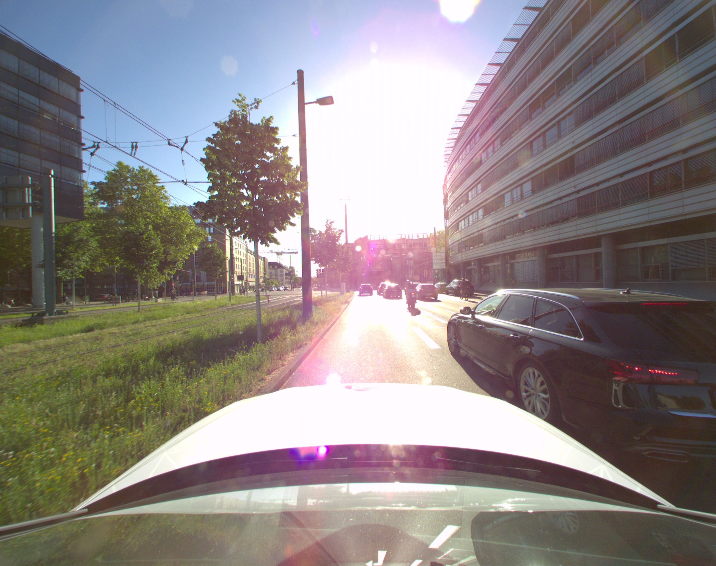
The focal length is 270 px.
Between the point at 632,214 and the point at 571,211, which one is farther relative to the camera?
the point at 571,211

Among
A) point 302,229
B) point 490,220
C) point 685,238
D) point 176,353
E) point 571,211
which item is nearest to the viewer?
point 176,353

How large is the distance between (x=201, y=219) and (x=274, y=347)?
3205 millimetres

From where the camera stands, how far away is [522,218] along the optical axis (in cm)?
2565

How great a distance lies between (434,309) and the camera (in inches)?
596

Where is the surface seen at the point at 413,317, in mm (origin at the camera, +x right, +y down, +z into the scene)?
(2193, 1556, 11692)

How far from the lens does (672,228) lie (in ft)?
49.9

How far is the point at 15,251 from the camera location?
37.0 meters

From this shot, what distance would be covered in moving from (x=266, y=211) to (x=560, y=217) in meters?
23.4

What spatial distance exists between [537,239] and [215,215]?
84.6 ft

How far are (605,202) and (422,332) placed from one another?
18296 millimetres

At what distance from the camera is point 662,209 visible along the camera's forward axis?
14.5 meters

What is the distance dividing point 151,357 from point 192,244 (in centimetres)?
4784

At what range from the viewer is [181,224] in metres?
41.4

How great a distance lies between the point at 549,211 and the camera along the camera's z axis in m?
22.2

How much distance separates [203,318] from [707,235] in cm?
2698

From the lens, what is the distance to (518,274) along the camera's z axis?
92.8 feet

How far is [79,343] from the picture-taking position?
28.5ft

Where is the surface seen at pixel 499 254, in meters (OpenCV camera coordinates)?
(15.73, -3.06, 30.86)

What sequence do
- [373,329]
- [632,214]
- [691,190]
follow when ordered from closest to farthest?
[373,329] < [691,190] < [632,214]

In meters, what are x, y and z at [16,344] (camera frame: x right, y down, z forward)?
(-11.42, 2.05, 8.83)

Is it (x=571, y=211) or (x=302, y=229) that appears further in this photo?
(x=571, y=211)

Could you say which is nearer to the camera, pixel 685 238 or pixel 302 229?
pixel 302 229
